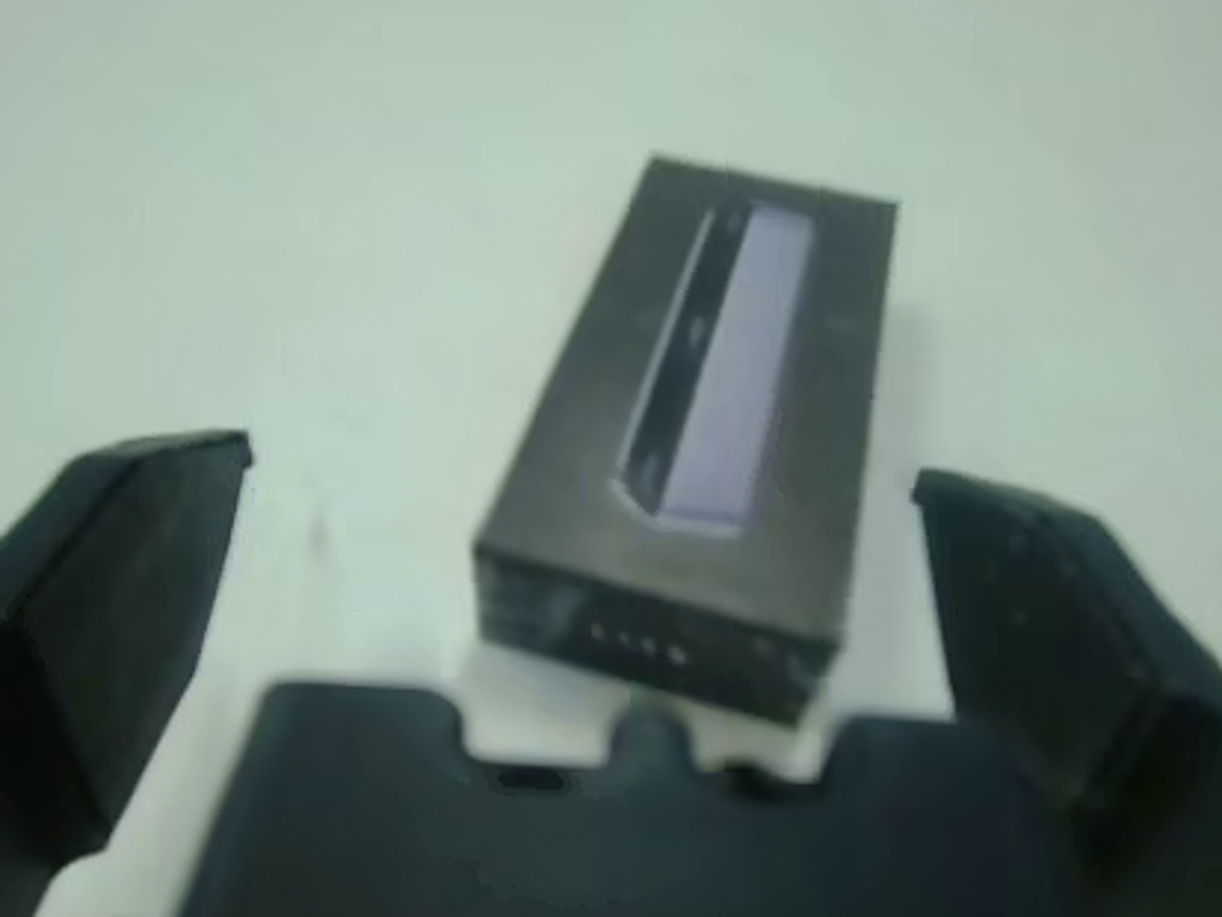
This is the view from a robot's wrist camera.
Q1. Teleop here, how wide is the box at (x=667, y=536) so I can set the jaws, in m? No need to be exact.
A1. Maybe 0.05 metres.

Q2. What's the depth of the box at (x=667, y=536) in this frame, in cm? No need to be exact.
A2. Depth: 12 centimetres.

